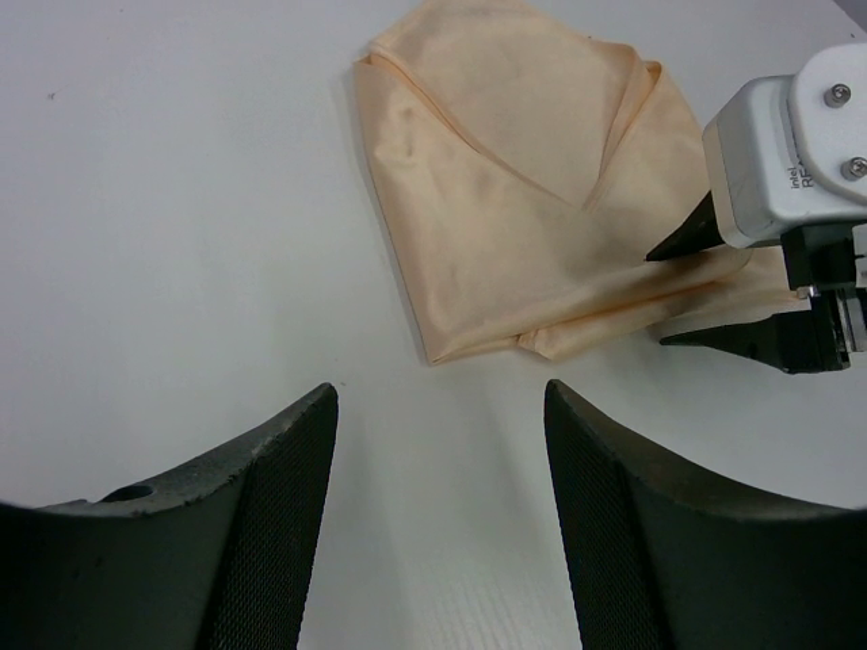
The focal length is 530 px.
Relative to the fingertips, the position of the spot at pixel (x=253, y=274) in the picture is higher.
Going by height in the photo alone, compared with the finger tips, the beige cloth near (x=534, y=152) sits higher.
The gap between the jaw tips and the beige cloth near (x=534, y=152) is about 252 mm.
